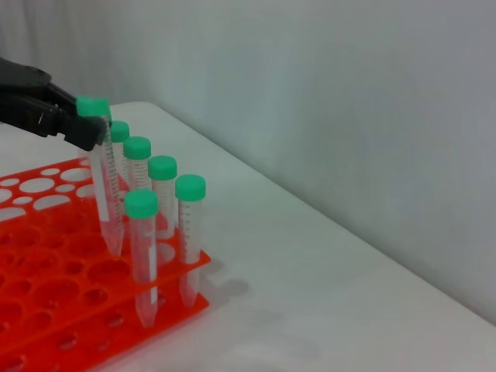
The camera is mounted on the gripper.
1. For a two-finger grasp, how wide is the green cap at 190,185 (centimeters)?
2.0 centimetres, roughly.
